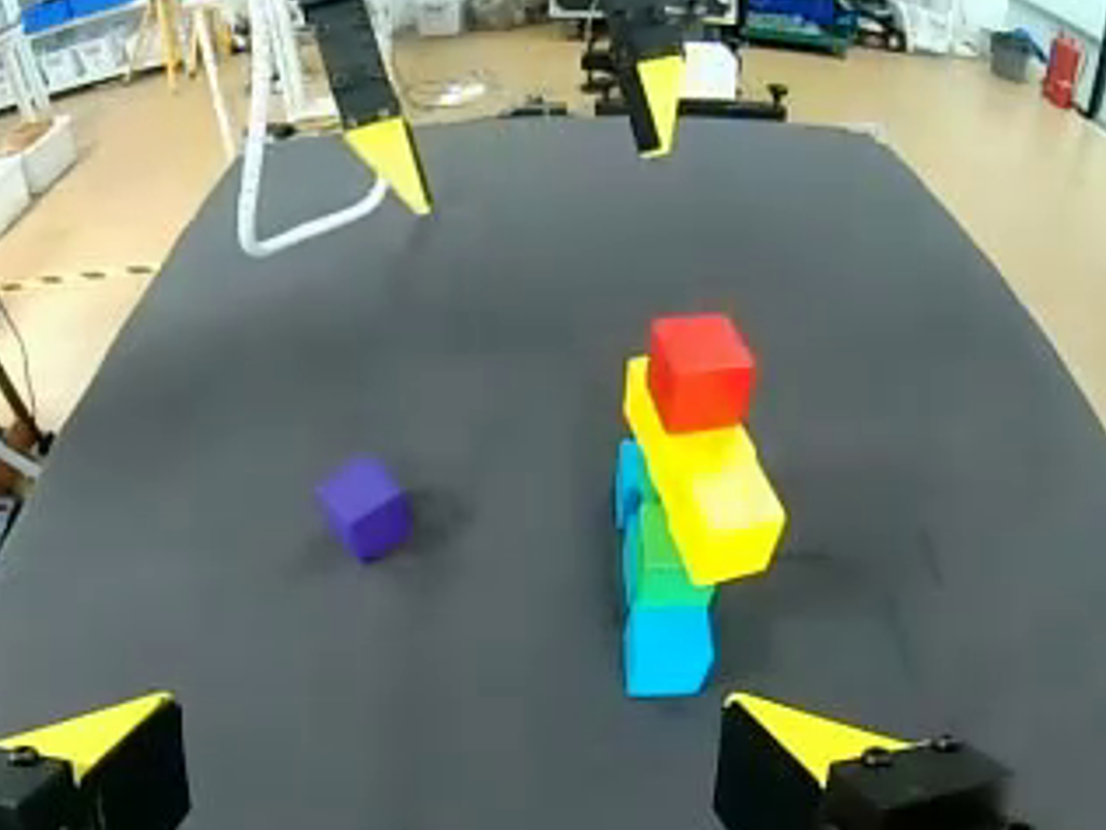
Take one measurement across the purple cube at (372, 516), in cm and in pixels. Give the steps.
Actual span ≈ 4.8 cm
Edge pixels: (336, 470), (399, 549)
Span in the image = √((399 - 336)² + (549 - 470)²) = 101 px
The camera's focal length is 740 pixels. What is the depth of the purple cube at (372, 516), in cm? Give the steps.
Depth = focal length · actual span / span in the image = 740 · 4.8 / 101 = 35.2 cm
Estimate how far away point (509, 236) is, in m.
0.535
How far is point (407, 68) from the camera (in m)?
3.186
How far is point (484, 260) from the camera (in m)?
0.515
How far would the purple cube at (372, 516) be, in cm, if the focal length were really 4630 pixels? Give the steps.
Depth = focal length · actual span / span in the image = 4630 · 4.8 / 101 = 220.0 cm
